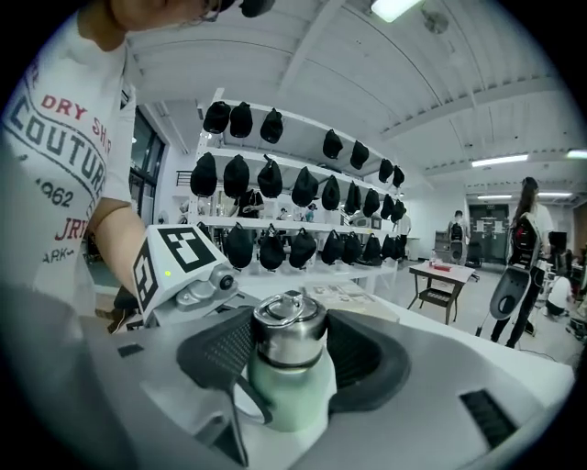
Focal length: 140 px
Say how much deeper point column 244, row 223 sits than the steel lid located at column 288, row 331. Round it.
Point column 244, row 223 sits 70cm further back.
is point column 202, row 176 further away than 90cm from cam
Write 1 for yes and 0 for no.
0
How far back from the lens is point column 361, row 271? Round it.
I'd estimate 120cm.
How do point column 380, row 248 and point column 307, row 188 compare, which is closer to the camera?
That would be point column 307, row 188.
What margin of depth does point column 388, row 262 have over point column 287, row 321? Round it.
Around 137cm deeper.
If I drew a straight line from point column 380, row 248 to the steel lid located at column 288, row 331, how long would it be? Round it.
Looks like 131cm.
